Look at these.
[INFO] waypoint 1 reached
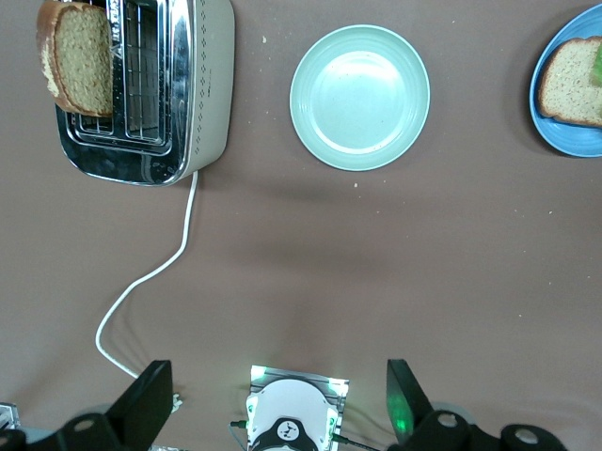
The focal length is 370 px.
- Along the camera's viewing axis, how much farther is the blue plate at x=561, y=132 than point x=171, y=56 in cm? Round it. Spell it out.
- Sixteen centimetres.
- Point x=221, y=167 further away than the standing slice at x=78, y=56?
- Yes.
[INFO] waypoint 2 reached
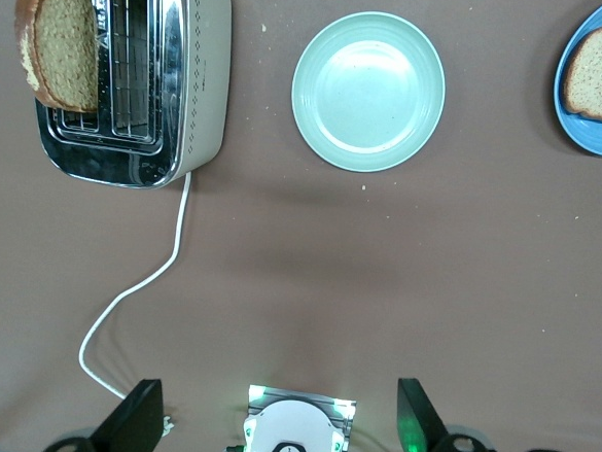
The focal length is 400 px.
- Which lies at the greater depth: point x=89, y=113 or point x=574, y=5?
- Point x=574, y=5.
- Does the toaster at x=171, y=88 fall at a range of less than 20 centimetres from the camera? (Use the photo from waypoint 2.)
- No.
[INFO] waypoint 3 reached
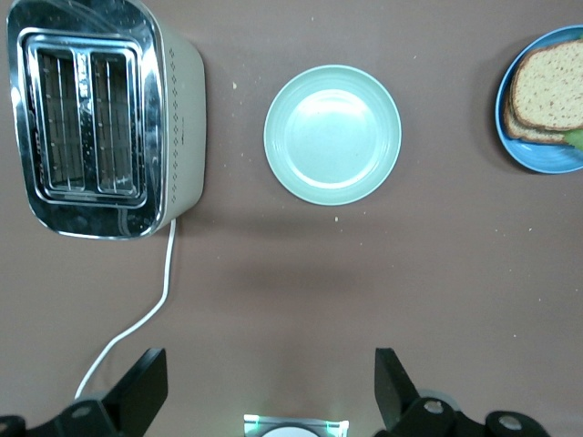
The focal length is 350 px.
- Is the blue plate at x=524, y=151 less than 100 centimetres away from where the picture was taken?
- Yes.
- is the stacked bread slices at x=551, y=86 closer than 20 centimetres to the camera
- No.
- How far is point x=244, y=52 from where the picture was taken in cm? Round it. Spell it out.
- Fifty-one centimetres.
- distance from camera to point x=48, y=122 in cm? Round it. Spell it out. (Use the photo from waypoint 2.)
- Forty centimetres.
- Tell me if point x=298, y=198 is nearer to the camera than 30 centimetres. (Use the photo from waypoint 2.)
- No.
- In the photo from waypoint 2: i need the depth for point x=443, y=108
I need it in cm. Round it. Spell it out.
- Fifty-four centimetres.
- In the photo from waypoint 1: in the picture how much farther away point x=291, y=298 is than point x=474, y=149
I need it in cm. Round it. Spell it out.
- Eleven centimetres.
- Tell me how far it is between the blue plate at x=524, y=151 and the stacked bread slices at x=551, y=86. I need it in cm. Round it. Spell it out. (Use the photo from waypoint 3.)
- Nine centimetres.
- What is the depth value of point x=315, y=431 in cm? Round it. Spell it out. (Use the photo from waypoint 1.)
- Sixty-five centimetres.
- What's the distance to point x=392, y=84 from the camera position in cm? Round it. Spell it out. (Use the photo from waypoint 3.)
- Fifty-one centimetres.
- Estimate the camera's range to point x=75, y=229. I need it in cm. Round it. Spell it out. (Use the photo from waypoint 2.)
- Sixty-five centimetres.
